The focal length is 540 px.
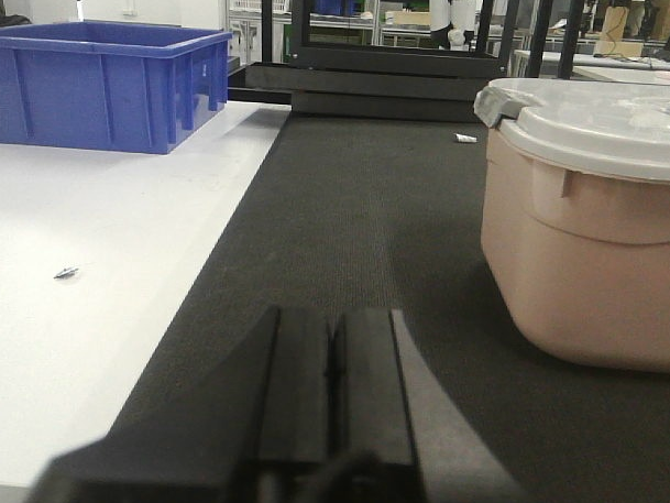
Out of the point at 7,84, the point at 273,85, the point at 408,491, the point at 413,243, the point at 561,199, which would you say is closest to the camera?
the point at 408,491

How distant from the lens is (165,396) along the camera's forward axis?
1.023 ft

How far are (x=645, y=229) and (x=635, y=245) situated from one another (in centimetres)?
1.1

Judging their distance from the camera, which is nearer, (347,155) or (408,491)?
(408,491)

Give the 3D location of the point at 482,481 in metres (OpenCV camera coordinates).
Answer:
(0.017, 0.027, 0.066)

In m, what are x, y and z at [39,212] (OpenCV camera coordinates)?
(-0.332, -0.043, 0.605)

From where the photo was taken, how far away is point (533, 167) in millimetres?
318

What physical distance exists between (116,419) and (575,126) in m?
0.30

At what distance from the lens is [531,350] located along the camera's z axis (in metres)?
0.37

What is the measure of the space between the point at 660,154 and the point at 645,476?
16.2 cm

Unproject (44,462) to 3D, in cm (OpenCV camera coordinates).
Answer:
(-14.1, 10.2, 26.7)

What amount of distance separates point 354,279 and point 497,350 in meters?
0.13

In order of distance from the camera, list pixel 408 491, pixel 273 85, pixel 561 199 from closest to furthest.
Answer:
pixel 408 491, pixel 561 199, pixel 273 85

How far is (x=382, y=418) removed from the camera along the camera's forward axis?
79 mm

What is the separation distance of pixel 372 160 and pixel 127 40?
0.64 metres

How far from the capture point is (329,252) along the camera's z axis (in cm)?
50.4

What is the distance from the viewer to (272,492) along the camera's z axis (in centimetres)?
7.0

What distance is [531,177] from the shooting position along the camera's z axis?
322 mm

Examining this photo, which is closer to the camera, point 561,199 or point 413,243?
point 561,199

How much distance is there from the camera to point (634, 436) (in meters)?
0.30

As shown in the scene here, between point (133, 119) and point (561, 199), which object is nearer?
point (561, 199)

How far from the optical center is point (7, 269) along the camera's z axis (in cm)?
48.1

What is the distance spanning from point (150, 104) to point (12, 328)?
48.3 centimetres
